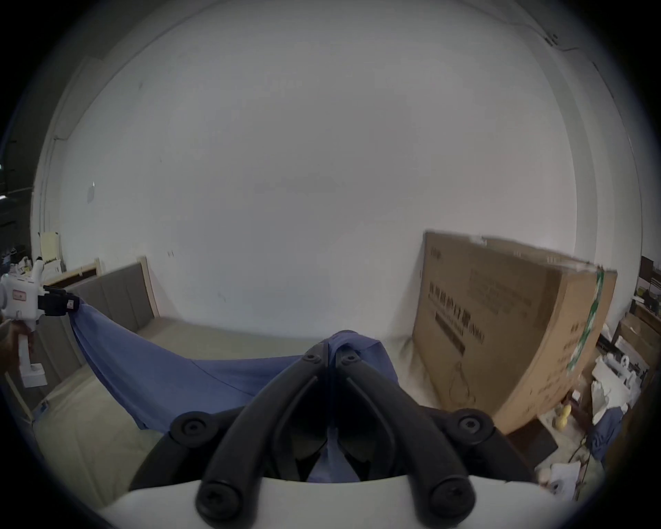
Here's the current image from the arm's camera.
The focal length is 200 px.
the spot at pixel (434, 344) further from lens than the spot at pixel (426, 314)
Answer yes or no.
No.
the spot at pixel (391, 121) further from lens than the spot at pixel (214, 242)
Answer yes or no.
No.
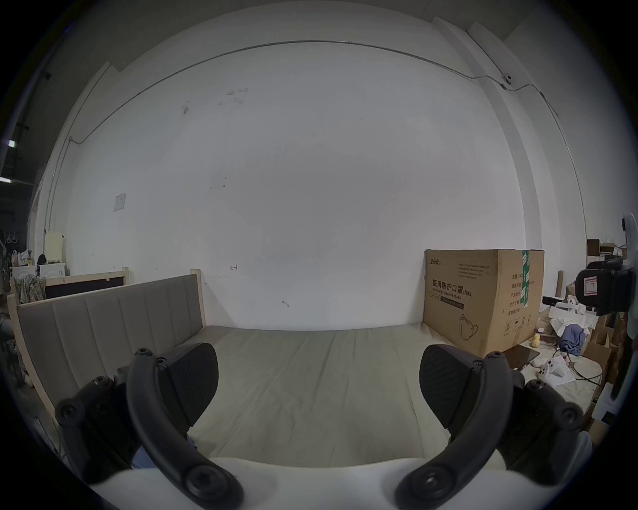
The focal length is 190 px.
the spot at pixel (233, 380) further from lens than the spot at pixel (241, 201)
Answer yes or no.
No.
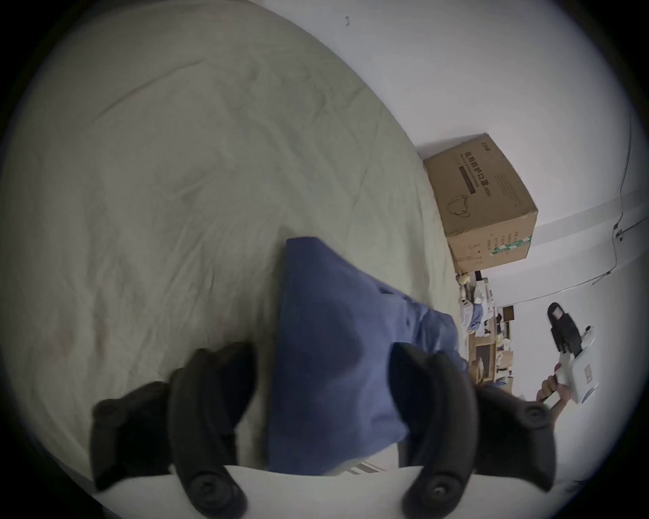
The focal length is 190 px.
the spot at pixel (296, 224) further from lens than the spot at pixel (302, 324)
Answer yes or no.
Yes.
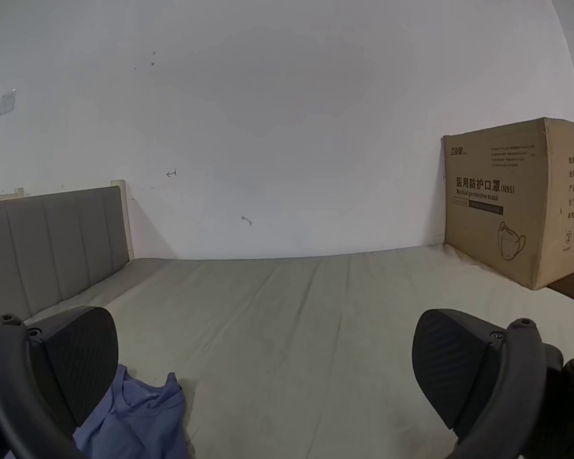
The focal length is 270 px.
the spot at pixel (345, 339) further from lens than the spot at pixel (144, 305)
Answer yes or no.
No.
